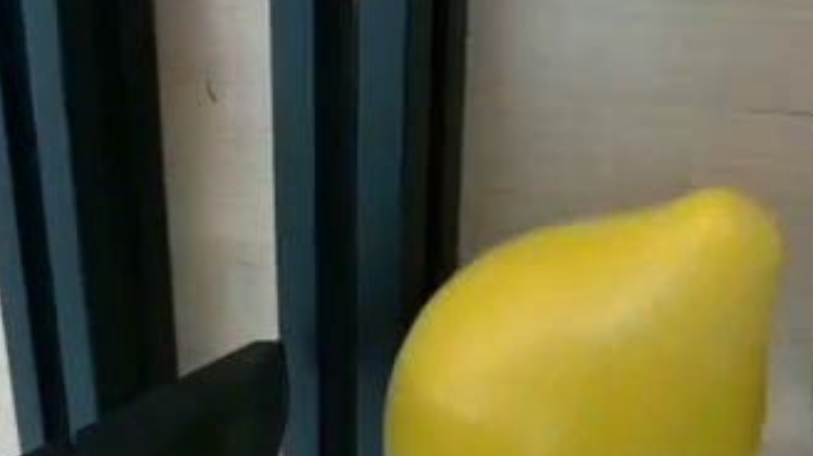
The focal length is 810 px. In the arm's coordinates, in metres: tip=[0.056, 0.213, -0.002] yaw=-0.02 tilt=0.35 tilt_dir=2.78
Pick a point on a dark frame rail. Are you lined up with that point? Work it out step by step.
Dark frame rail: pixel (360, 162)
Going straight down, the gripper lands at: (535, 382)
Gap right in the image ≈ -0.023 m
Gap up in the image ≈ 0.030 m
Image right, in the arm's axes = (cos(yaw), sin(yaw)) = (cos(-0.02), sin(-0.02)) = (1.000, -0.020)
Image up, in the arm's axes = (-sin(yaw), cos(yaw)) = (0.020, 1.000)
Move = gap right × image right + gap up × image up = -0.023 × (1.000, -0.020) + 0.030 × (0.020, 1.000) = (-0.022, 0.030) m
Target = tip + move = (0.056, 0.213) + (-0.022, 0.030) = (0.034, 0.243) m
Distance to move = √((-0.022)² + 0.030²) = 0.037 m
Lined up (within 0.02 m)? 0.037 ≥ 0.02, so no
